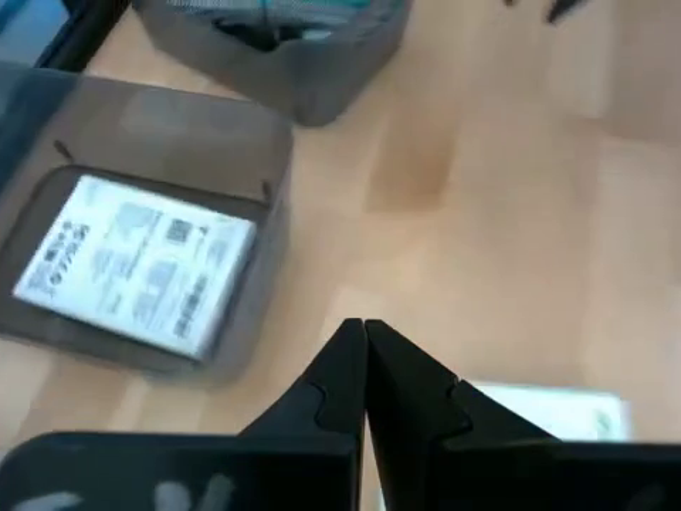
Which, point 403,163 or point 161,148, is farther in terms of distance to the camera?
point 403,163

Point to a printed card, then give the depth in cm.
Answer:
(139,263), 25.5 cm

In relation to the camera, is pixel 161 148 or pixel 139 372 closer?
pixel 139 372

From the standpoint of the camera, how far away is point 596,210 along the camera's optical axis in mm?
303

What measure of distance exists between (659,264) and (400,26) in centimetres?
22.8

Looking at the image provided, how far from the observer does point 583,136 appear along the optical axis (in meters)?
0.329

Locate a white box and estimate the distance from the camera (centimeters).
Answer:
(558, 416), 23.2 centimeters

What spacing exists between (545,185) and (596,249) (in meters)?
0.051

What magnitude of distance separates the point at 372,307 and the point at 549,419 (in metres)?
0.105

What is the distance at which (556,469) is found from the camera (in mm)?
35

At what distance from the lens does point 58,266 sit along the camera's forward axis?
0.251 metres

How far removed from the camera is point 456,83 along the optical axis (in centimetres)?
34.9

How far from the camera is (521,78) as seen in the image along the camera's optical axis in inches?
13.83

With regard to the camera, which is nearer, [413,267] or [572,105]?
[413,267]

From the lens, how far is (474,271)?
0.282 metres

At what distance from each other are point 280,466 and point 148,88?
0.245 meters

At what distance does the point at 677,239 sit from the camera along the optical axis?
29.5cm

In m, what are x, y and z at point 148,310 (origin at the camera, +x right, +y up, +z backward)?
(-0.105, -0.030, -0.243)

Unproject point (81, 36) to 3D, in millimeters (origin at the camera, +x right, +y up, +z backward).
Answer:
(-206, 174, -350)
